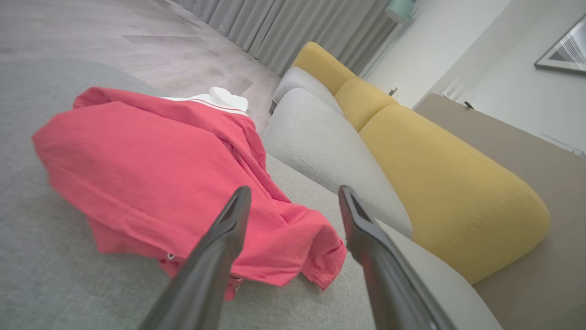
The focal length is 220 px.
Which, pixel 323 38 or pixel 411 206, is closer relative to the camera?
pixel 411 206

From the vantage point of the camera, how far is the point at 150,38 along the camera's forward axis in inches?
58.46

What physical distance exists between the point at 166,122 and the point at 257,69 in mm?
2866

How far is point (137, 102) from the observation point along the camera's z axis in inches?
7.89

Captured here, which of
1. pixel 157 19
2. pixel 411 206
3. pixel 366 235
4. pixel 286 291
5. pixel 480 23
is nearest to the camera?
pixel 366 235

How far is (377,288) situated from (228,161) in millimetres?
169

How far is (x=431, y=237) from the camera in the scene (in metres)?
0.77

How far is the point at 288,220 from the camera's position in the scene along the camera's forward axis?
0.763ft

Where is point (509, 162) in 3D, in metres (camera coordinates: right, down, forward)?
(0.969, -0.057, 0.969)

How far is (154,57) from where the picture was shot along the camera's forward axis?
1.31 meters

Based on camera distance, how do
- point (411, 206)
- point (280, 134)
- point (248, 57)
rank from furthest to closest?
1. point (248, 57)
2. point (411, 206)
3. point (280, 134)

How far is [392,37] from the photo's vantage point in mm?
2977

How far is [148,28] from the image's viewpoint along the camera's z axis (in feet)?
5.22

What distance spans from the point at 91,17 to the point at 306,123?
4.684 feet

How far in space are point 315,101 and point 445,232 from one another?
2.887 ft

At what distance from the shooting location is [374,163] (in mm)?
1057

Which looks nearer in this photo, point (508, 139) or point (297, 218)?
point (297, 218)

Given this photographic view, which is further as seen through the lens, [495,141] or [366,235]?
[495,141]

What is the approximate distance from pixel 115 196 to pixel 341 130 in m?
1.02

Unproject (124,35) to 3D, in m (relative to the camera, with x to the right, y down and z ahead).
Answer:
(-1.008, -0.835, 1.280)

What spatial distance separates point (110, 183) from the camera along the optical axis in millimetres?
140

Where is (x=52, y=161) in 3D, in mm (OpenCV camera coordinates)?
(-158, -9, 139)

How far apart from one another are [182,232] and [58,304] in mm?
81
